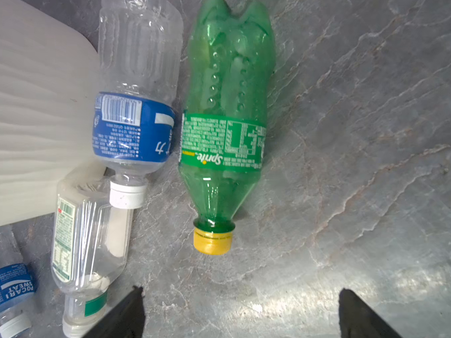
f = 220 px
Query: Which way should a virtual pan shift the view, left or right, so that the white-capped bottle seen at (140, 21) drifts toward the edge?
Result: right
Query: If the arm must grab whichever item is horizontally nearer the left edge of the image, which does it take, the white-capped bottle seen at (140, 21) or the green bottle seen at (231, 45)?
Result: the white-capped bottle
